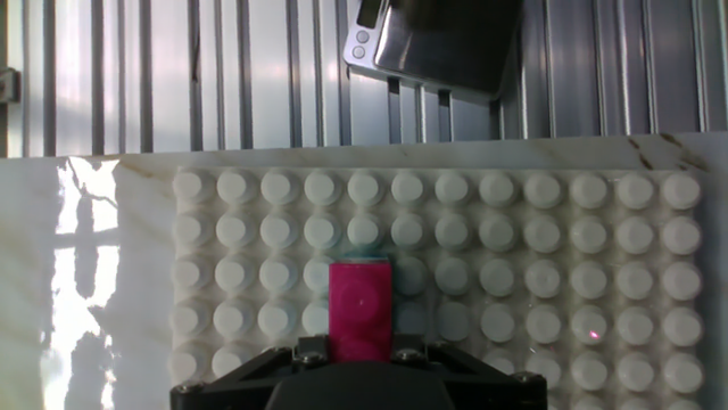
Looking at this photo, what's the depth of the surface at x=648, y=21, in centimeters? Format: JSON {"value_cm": 41.7}
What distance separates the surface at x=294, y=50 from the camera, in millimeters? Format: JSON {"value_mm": 425}
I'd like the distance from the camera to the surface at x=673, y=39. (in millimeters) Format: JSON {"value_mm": 412}
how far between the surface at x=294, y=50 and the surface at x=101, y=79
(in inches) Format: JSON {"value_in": 6.3}
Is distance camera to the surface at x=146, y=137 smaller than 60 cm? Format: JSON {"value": true}
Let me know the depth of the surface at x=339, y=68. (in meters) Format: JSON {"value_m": 0.422}
